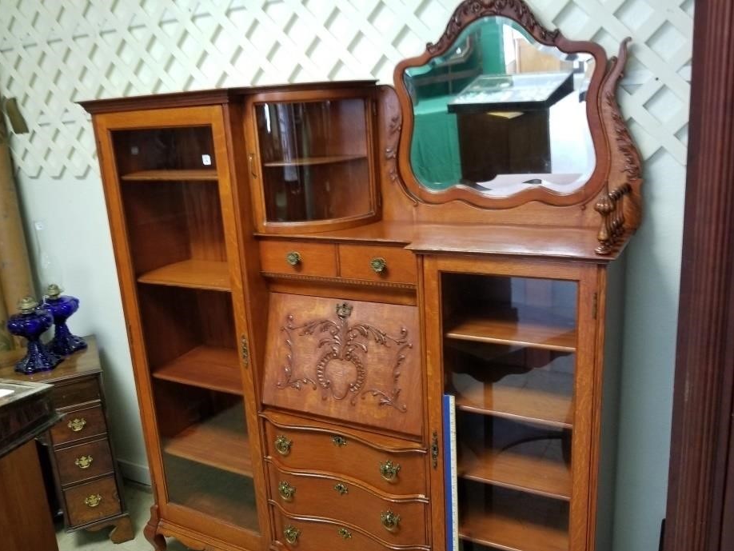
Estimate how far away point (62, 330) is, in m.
2.34
